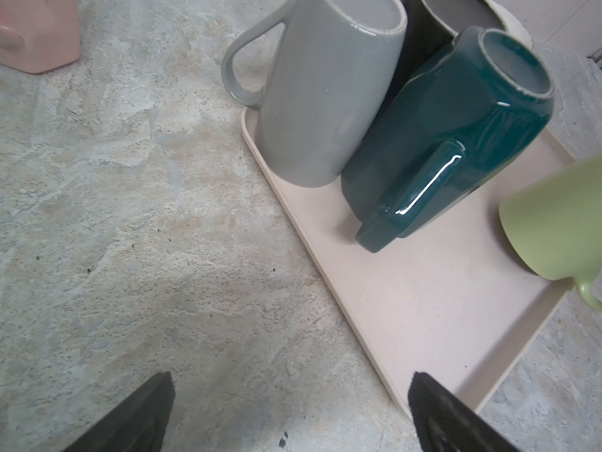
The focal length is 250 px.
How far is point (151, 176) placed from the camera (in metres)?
0.176

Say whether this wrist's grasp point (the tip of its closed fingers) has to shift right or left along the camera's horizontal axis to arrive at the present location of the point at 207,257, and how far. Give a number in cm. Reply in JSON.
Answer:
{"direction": "left", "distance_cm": 5.8}

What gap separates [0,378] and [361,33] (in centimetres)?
23.3

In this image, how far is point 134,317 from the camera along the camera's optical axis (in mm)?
138

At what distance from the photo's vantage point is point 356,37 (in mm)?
128

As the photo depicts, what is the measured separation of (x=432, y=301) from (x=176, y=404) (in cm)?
18.8

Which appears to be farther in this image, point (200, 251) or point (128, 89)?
point (128, 89)

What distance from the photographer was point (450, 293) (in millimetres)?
208

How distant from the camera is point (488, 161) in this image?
143 mm

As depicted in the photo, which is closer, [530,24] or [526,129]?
[526,129]

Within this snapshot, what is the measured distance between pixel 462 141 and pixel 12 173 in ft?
0.861

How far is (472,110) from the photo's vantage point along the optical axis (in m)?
0.131

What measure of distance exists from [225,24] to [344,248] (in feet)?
0.804

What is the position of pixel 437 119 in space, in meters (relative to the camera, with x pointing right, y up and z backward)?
(0.073, 0.053, -0.142)

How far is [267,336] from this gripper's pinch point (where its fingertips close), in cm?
6.8

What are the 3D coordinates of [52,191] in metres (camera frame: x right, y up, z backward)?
(-0.155, 0.020, -0.153)

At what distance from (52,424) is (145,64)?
0.238 m

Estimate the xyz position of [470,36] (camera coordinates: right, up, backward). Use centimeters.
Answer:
(8.6, 8.9, -13.7)

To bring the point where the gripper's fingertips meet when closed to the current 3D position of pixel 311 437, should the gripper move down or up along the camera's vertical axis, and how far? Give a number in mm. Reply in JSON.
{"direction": "down", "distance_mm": 59}

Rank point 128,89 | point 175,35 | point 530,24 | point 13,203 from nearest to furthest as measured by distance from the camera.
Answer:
point 13,203
point 128,89
point 175,35
point 530,24

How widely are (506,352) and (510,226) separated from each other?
0.351ft

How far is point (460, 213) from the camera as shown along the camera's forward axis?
251 mm

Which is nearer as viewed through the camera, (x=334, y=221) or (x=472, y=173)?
(x=472, y=173)

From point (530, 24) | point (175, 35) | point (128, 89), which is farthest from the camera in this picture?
point (530, 24)

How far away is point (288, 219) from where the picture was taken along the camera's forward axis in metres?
0.194

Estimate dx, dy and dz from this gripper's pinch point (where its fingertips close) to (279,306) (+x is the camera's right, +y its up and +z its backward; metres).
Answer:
(-0.010, 0.005, -0.074)

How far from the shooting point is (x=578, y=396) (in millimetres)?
209
